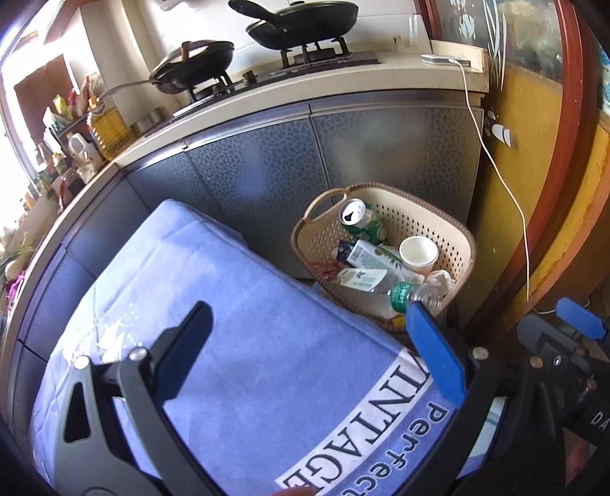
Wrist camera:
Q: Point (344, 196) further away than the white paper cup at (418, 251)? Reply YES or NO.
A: YES.
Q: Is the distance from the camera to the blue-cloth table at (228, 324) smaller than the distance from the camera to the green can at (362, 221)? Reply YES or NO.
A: YES.
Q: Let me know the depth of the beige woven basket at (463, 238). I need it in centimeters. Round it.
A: I'd say 32 centimeters.
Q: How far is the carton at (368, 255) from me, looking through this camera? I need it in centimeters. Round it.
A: The camera is 38 centimeters from the carton at (368, 255).
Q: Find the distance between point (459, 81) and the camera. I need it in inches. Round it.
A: Roughly 11 inches.
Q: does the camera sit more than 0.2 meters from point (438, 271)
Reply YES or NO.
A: YES.
